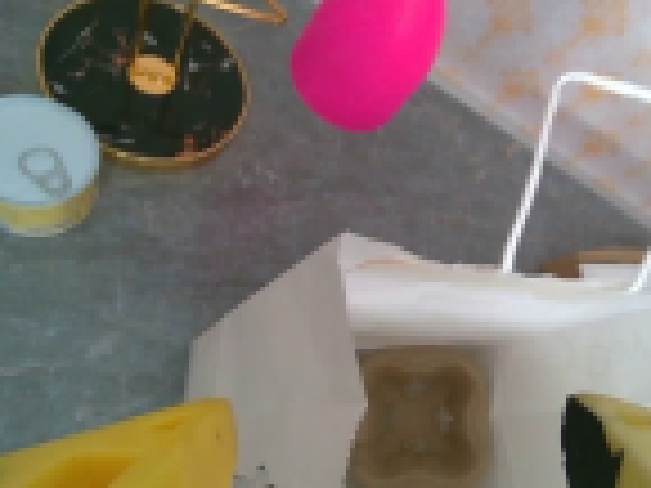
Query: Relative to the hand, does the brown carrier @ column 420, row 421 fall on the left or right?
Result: Right
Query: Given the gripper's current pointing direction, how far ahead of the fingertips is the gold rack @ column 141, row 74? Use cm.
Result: 35 centimetres
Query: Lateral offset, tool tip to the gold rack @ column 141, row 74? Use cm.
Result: 21 centimetres to the left
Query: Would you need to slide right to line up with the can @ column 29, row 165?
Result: No
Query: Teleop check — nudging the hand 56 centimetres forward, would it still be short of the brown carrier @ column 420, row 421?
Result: No
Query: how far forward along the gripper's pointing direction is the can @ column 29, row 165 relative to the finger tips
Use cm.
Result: 23 centimetres
